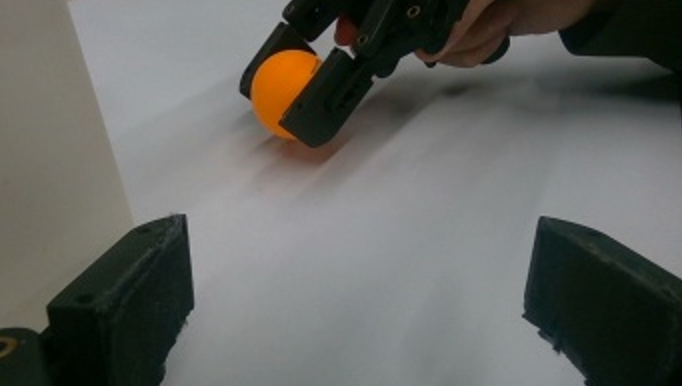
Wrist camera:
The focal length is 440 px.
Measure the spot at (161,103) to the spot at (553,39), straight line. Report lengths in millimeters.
~318 mm
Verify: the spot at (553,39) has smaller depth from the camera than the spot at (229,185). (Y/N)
N
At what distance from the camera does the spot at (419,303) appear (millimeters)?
~157 mm
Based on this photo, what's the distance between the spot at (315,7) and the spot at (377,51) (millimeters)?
~63 mm
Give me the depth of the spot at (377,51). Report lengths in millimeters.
~178 mm
